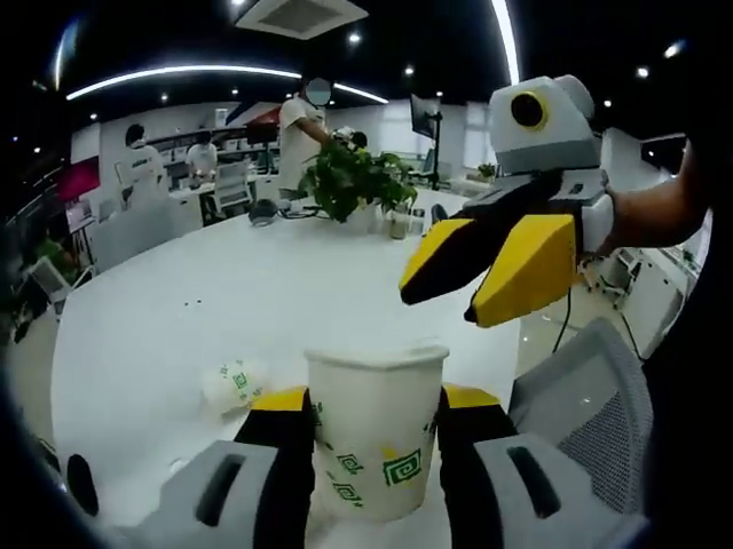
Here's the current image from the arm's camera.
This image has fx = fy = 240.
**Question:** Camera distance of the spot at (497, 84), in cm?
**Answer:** Roughly 320 cm from the viewpoint.

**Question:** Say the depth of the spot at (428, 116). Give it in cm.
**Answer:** Roughly 186 cm from the viewpoint.

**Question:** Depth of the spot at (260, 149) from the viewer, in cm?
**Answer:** I'd say 432 cm.

